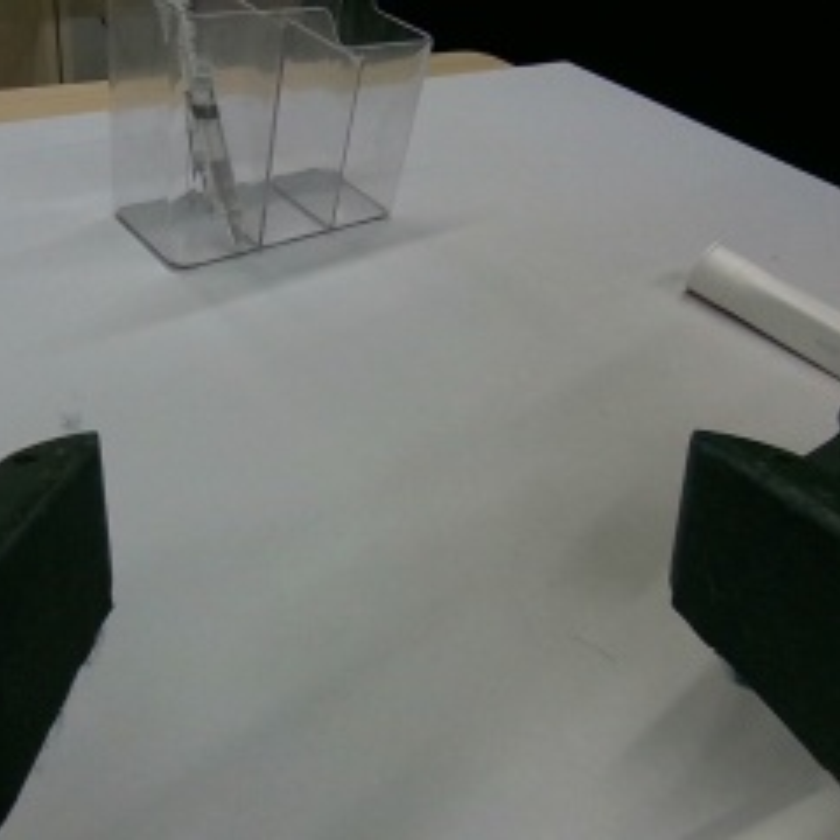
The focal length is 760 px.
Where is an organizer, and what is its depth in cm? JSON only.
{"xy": [267, 85], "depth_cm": 28.6}
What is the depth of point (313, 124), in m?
0.312
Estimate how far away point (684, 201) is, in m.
0.460
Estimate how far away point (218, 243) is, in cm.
32.2
